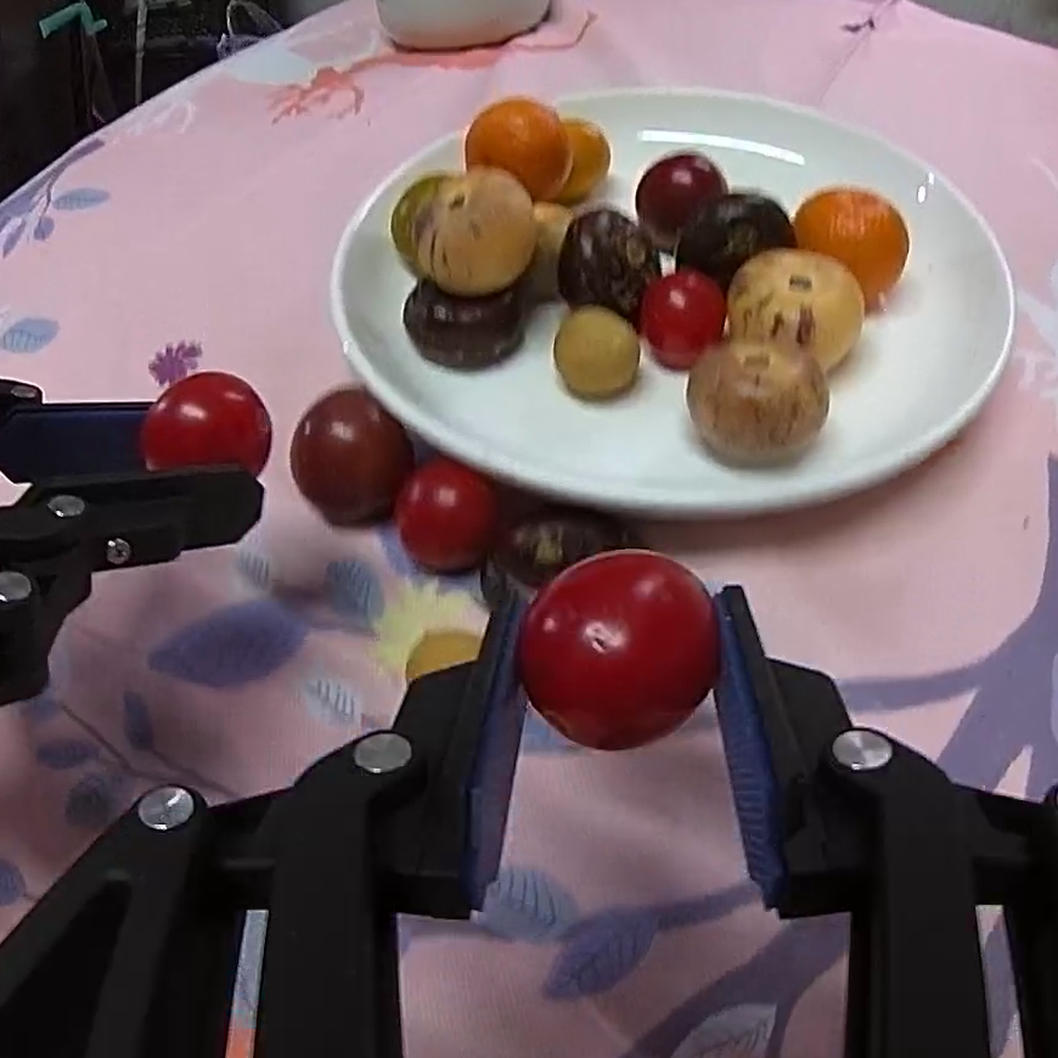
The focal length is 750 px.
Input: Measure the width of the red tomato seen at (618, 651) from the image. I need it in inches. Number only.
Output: 1.2
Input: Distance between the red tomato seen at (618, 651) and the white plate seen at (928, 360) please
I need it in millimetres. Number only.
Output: 194
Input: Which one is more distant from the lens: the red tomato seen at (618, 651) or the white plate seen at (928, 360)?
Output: white plate
